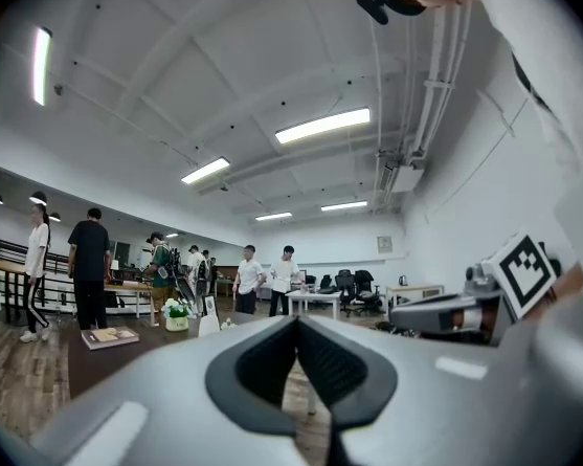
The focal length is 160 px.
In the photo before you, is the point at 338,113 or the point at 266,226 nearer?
the point at 338,113

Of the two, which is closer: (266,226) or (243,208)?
(243,208)

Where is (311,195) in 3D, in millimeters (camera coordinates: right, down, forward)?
(591, -1124, 4607)

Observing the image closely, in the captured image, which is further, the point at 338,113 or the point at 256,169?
the point at 256,169

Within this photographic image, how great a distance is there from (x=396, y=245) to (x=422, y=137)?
3.623m

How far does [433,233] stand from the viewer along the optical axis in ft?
8.593

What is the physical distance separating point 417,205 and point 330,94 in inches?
127.68

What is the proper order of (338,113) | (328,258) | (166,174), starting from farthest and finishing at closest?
(328,258), (166,174), (338,113)

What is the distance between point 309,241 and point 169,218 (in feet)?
14.152

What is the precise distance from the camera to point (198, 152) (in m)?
3.029

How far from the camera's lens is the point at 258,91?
192.4 cm

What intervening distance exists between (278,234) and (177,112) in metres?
4.712

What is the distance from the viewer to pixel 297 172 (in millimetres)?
3674

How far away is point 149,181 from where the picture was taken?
9.278 feet

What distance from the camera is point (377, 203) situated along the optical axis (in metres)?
4.498

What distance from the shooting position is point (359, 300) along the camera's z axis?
378.3cm

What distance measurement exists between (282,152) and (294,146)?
1.039ft

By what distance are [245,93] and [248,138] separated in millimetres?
954

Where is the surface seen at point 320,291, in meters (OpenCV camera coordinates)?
(0.489, 0.976, 2.502)

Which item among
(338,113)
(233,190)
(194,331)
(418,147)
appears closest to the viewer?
(194,331)

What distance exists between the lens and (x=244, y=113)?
2.294 m

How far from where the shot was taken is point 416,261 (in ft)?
11.777

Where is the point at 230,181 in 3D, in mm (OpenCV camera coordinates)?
(-1556, -1327, 3815)
